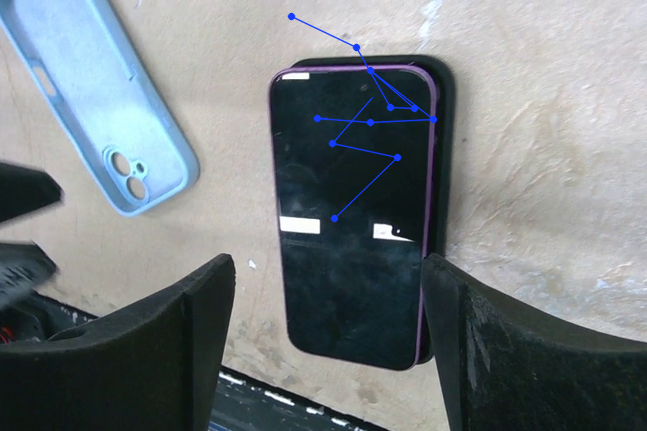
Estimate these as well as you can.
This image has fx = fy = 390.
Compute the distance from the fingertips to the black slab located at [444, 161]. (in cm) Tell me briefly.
Approximately 6.2 centimetres.
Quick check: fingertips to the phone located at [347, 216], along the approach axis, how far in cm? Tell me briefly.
About 3.0 centimetres.
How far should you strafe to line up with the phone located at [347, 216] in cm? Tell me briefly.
Approximately 0.9 centimetres to the right.
